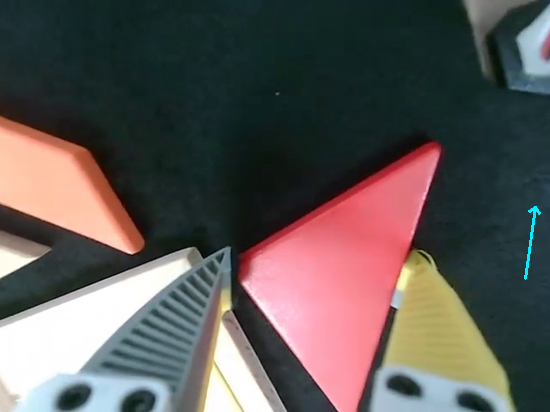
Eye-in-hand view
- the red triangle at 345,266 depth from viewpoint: 11.3 cm
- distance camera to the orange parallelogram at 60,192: 11.9 cm
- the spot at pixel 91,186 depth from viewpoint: 11.7 cm
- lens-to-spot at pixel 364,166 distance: 10.9 cm
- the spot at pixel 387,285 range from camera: 11.4 cm
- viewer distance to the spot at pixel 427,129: 10.3 cm
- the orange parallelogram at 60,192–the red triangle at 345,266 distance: 8.8 cm
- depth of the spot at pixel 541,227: 10.6 cm
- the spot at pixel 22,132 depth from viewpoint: 11.6 cm
